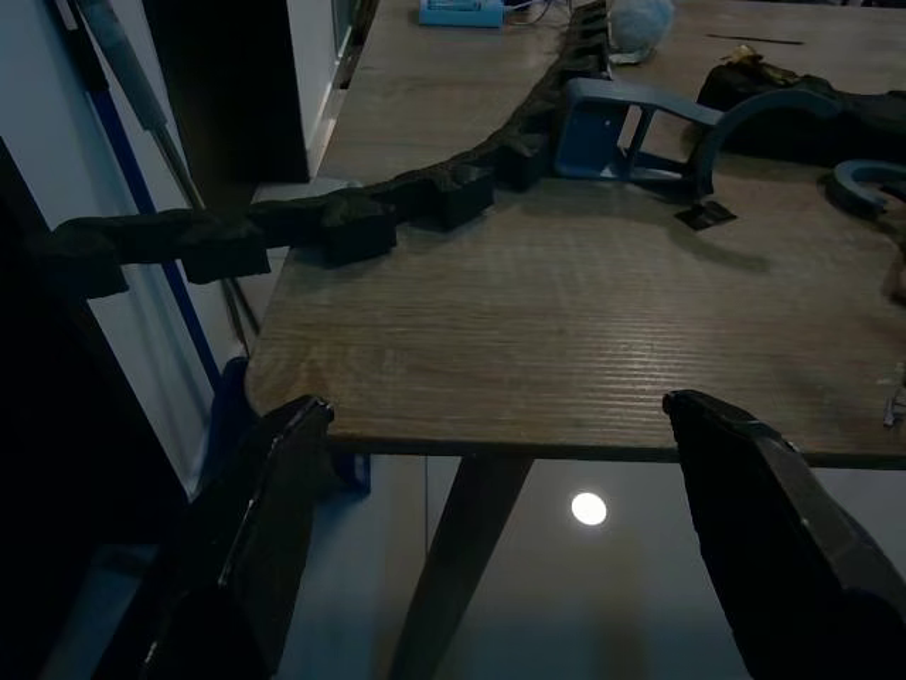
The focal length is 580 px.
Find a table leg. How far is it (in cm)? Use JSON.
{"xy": [486, 489], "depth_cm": 39.0}
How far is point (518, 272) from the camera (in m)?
0.269
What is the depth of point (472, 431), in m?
0.200
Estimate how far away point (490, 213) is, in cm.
30.6
